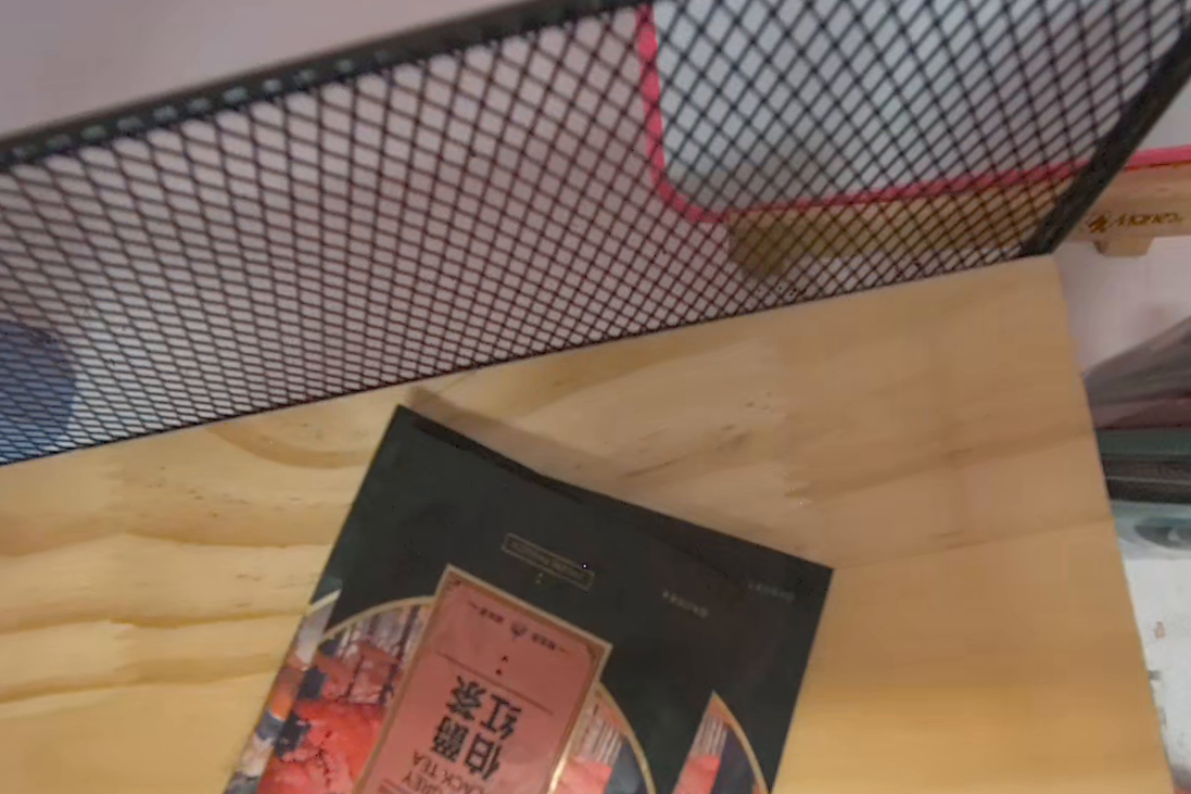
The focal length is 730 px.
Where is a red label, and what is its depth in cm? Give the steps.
Location: (502, 675)
Endpoints: (395, 699), (556, 766)
Apparent span = sqrt((556 - 395)^2 + (766 - 699)^2) = 174 px
Physical span ≈ 3.7 cm
Depth = focal length * physical span / apparent span = 730 * 3.7 / 174 = 15.5 cm
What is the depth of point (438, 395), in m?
0.172
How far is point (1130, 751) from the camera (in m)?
0.146
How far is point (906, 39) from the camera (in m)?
0.106
